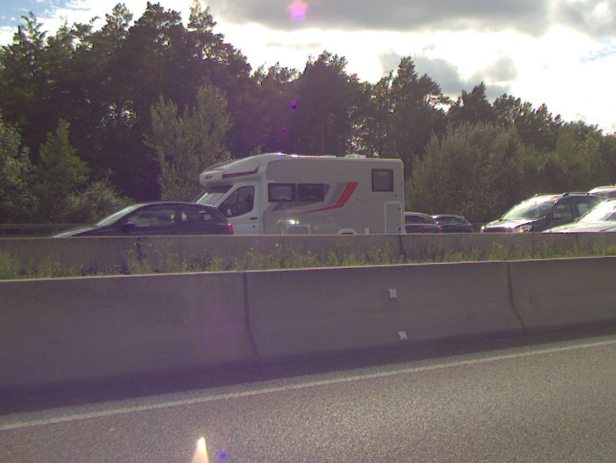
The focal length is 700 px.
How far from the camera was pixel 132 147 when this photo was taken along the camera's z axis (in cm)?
6436

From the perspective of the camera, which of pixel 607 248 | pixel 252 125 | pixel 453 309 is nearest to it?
pixel 453 309

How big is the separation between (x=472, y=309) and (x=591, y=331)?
1.36 meters

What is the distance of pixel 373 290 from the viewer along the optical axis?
23.9ft

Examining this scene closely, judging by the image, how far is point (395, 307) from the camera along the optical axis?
292 inches

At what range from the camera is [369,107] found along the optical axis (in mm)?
72156

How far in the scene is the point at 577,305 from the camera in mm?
8925

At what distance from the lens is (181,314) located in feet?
19.9

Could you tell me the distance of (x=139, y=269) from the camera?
6.23m

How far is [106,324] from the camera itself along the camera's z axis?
18.7 ft

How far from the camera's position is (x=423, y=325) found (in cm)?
750

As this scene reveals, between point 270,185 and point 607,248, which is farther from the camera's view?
point 270,185

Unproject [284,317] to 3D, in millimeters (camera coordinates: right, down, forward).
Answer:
(-229, 769, 6645)

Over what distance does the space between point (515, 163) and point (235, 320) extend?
46567 mm

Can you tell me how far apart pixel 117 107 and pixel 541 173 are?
33959 millimetres

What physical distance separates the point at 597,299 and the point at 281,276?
15.4 feet

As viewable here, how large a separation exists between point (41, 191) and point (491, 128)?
96.9 feet

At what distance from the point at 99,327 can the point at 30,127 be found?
49.0 meters

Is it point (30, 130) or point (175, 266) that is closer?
point (175, 266)

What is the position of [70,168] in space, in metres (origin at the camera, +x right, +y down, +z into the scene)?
(-11.45, -2.93, 33.20)

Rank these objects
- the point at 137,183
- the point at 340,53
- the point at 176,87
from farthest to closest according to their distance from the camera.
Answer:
the point at 340,53
the point at 137,183
the point at 176,87

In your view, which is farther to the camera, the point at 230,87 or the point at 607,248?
the point at 230,87

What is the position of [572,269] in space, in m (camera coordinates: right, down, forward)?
(3.31, 0.45, 9.09)
